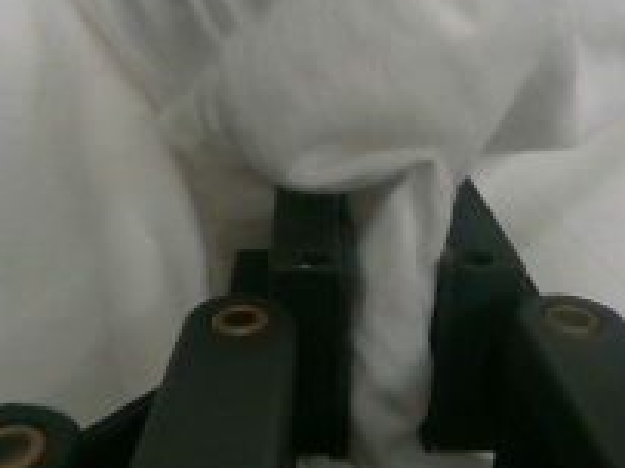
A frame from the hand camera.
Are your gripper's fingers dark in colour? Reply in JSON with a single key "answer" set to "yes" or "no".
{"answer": "yes"}
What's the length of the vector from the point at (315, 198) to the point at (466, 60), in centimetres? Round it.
~3 cm.
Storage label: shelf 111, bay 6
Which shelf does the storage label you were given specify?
The label specifies shelf 111.
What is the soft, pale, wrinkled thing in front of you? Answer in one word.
Fabric
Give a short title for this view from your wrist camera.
Gripper at work, close up
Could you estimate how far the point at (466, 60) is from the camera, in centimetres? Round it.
~9 cm.
